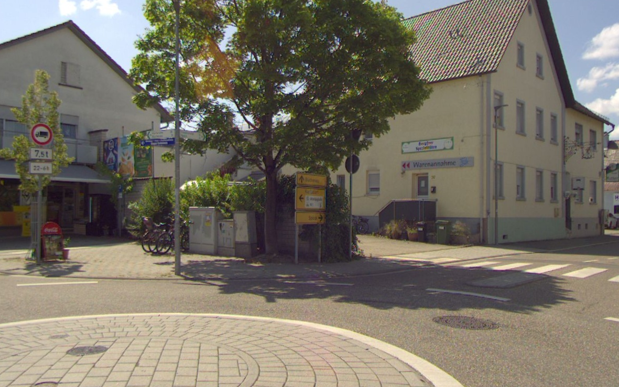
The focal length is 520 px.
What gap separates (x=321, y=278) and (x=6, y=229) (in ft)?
61.5

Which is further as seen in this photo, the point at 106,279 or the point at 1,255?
the point at 1,255

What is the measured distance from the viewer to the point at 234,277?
11.1 m

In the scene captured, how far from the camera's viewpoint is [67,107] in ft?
83.8

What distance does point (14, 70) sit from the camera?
23.5 metres

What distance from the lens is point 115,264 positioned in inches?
519

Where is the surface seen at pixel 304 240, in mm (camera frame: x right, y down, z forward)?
(-172, 1397, 15983)

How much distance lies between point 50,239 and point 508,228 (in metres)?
21.8

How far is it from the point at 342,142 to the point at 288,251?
13.0 feet

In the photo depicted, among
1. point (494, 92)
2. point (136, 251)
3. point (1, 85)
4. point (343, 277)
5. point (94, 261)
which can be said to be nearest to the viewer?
point (343, 277)

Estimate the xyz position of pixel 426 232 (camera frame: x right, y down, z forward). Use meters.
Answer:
(5.61, 1.82, 25.22)

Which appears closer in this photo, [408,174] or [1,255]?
[1,255]

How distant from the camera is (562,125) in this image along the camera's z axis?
1319 inches

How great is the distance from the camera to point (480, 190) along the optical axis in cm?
2499

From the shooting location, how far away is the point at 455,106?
26.0m

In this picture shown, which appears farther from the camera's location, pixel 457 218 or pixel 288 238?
pixel 457 218

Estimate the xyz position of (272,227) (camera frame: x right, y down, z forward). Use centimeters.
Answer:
(-113, 98, 1550)

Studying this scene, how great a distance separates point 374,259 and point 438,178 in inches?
485

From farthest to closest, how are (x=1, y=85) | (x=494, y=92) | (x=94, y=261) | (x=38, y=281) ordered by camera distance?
(x=494, y=92) → (x=1, y=85) → (x=94, y=261) → (x=38, y=281)

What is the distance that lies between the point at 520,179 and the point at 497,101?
5.43m

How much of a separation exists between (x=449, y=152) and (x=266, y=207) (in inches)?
544

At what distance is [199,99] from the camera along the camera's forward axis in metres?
13.3

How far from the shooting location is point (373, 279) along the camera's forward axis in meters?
10.8
